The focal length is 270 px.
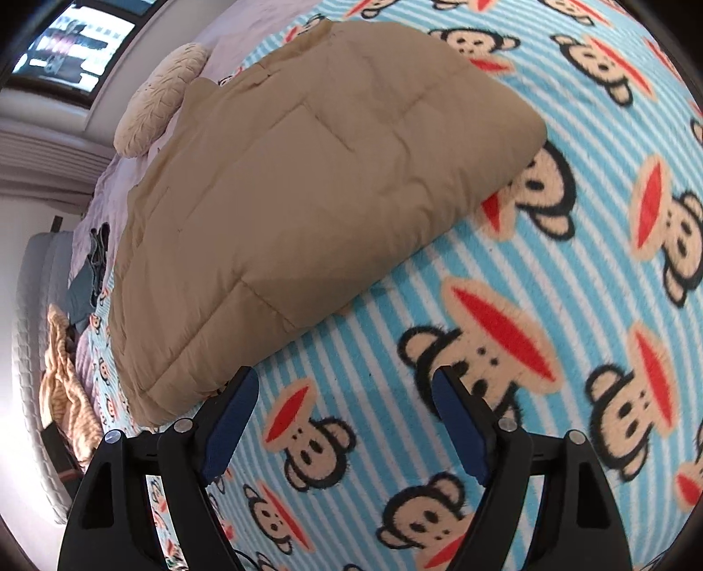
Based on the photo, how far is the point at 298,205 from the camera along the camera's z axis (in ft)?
0.412

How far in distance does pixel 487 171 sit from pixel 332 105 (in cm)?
9.0

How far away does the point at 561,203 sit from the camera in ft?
0.351

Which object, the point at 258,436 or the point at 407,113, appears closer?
the point at 407,113

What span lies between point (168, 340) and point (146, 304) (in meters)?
0.050

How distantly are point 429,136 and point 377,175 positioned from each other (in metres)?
0.032

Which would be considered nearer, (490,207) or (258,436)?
(490,207)

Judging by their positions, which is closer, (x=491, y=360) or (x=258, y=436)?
(x=491, y=360)

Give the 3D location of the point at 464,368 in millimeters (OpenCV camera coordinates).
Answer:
(63, 36, 129)

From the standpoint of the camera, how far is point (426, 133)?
104 mm

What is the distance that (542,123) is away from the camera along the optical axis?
8.3 cm

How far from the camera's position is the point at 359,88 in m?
0.115

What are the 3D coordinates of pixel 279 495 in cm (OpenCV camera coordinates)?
(-5.5, 16.7, 18.0)

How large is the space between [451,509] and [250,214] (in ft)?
0.687

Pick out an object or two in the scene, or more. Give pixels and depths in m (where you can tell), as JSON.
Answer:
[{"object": "blanket", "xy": [549, 308], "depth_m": 0.108}, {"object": "padded headboard", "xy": [30, 334]}]

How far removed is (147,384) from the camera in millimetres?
215

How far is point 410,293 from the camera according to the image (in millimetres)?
149

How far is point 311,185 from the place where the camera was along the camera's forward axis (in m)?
0.124
